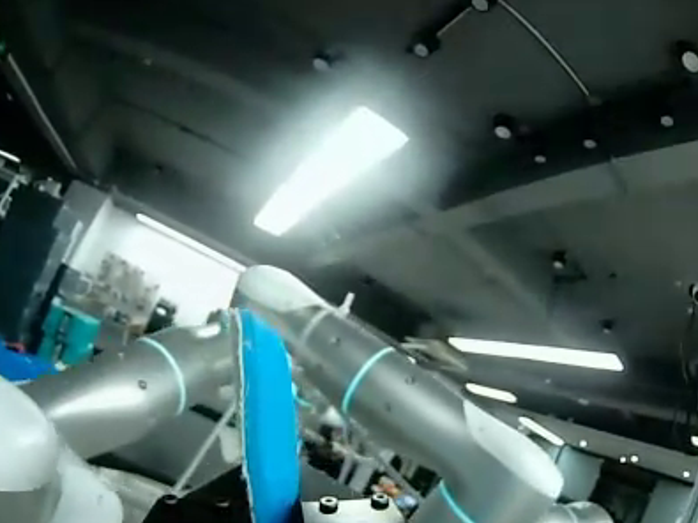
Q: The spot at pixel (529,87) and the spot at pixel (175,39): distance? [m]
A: 2.44 metres
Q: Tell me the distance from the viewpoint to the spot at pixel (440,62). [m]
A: 1.92 metres
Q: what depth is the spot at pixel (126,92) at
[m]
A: 2.98 metres
